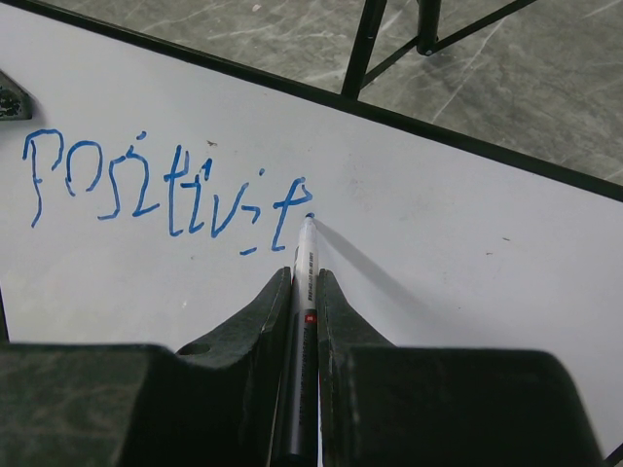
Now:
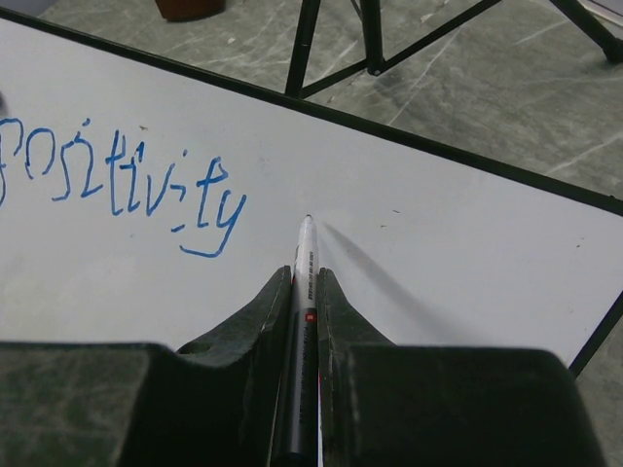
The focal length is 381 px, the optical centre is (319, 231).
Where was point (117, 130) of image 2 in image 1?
[179, 145]
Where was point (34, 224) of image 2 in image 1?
[78, 242]
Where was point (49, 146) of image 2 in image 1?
[95, 161]
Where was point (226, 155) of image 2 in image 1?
[310, 175]
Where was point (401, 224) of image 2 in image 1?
[517, 261]
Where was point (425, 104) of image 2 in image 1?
[481, 88]
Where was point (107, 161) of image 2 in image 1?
[166, 178]
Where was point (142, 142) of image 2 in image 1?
[210, 159]
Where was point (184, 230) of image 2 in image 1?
[255, 253]
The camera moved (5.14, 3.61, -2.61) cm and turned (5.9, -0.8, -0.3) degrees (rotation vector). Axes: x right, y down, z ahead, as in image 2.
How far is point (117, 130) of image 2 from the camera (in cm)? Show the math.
In image 1: (179, 145)
Lens distortion: small
Corrected for the turn = (179, 145) rotated by (-5.9, 0.8, 0.3) degrees = (188, 185)
Shift in x = 188 - 117 = 71 px
Pixels from centre = 188 - 319 = -131 px
Depth = (focal length × move right - pixels from centre × move ahead) / shift = (381 × 5.14 - (-131) × (-2.61)) / 71 = (1958.34 - 341.91) / 71 = 1616.43 / 71 = 22.8 cm
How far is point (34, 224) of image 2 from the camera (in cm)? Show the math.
In image 1: (78, 242)
Lens distortion: small
Corrected for the turn = (78, 242) rotated by (-5.9, 0.8, 0.3) degrees = (83, 280)
Shift in y = 280 - 224 = 56 px
Pixels from centre = 280 - 231 = 49 px
Depth = (focal length × move down - pixels from centre × move ahead) / shift = (381 × 3.61 - 49 × (-2.61)) / 56 = (1375.41 - (-127.89)) / 56 = 1503.3 / 56 = 26.8 cm
